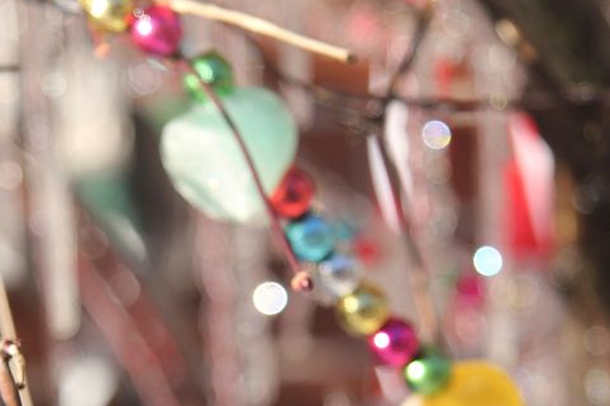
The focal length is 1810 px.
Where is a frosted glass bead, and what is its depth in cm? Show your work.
Location: (223, 157)
Endpoints: (181, 194), (286, 106)
Span in pixels = √((286 − 181)² + (194 − 106)²) = 137 px
Physical span ≈ 2.6 cm
Depth = focal length × physical span / span in pixels = 1810 × 2.6 / 137 = 34.4 cm
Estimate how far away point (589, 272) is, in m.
0.480
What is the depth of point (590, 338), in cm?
49.4
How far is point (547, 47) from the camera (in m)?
0.443
